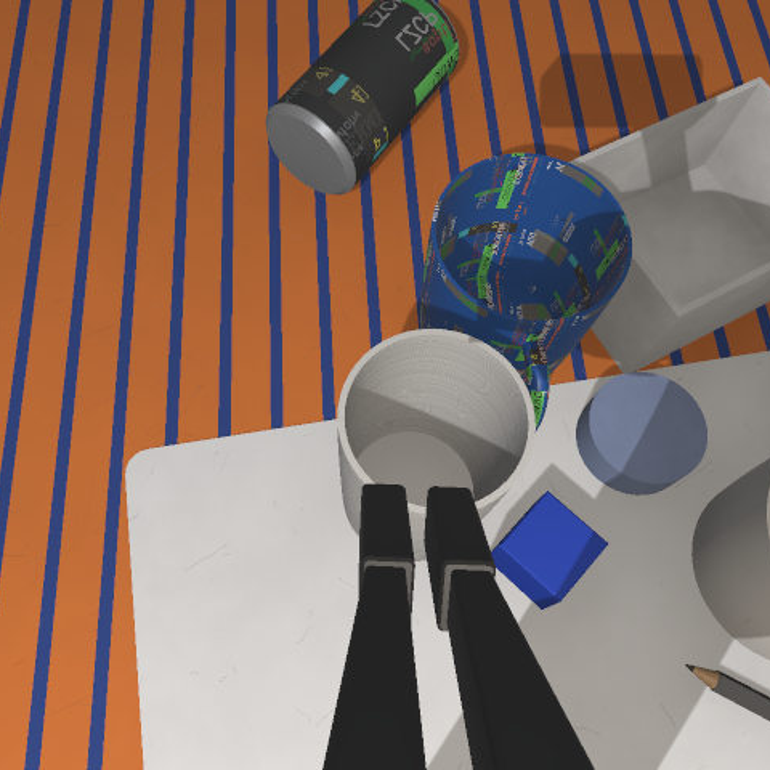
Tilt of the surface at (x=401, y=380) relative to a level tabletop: 89 deg
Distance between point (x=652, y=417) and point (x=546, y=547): 0.097 metres
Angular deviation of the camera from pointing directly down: 23 deg
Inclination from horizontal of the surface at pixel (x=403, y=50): 29 deg
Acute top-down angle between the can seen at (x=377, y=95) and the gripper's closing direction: 57 deg
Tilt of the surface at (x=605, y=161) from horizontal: 89 deg
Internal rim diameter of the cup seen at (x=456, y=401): 0.072 metres
